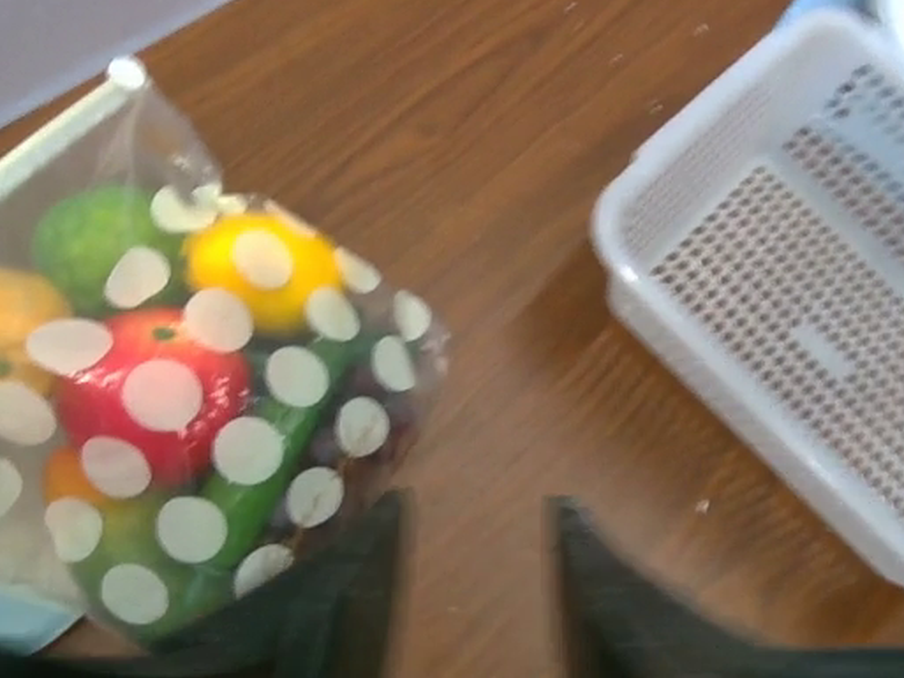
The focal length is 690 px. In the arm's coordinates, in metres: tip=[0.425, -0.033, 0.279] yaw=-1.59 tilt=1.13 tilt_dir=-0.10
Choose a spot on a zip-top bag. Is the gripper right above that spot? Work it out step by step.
Zip-top bag: pixel (187, 407)
Spot straight below the gripper: (420, 564)
Gap right in the image ≈ -0.105 m
Gap up in the image ≈ 0.058 m
Image right, in the arm's axes = (cos(yaw), sin(yaw)) = (cos(-1.59), sin(-1.59)) = (-0.019, -1.000)
Image up, in the arm's axes = (-sin(yaw), cos(yaw)) = (1.000, -0.019)
Move = gap right * image right + gap up * image up = -0.105 * (-0.019, -1.000) + 0.058 * (1.000, -0.019) = (0.060, 0.104) m
Target = tip + move = (0.425, -0.033) + (0.060, 0.104) = (0.485, 0.071) m
Distance to move = sqrt(0.060^2 + 0.104^2) = 0.120 m
Lined up (within 0.02 m)? 0.120 >= 0.02, so no
